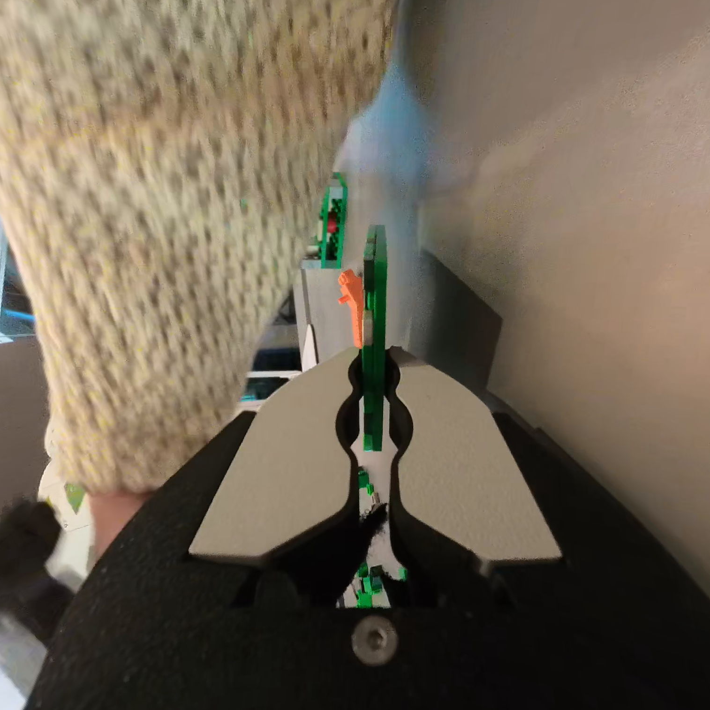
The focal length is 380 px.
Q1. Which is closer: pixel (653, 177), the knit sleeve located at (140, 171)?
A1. Pixel (653, 177)

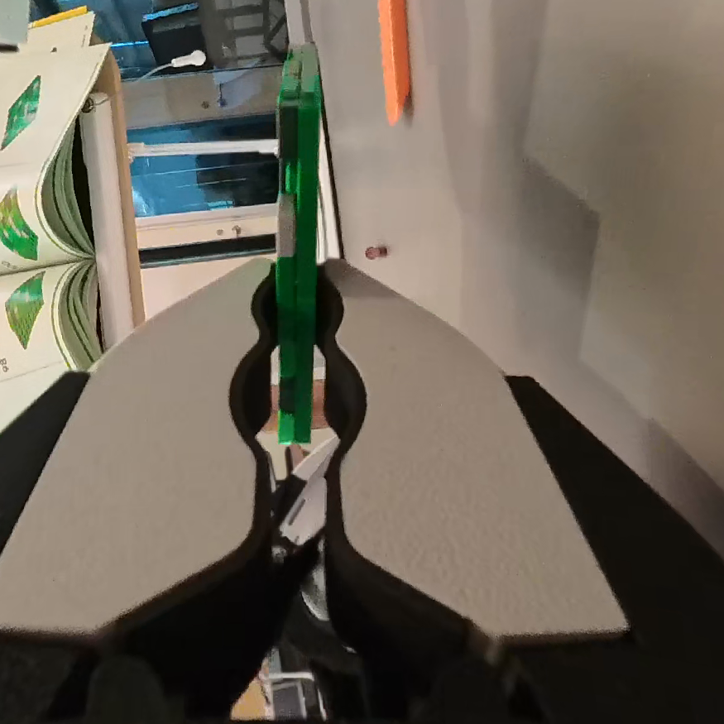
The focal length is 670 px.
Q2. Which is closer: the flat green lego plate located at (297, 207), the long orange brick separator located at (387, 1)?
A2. The flat green lego plate

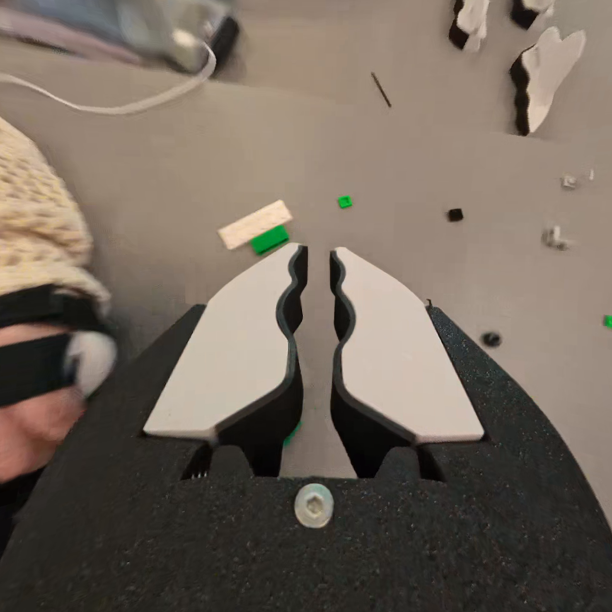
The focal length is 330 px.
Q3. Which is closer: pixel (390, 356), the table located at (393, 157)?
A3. Pixel (390, 356)

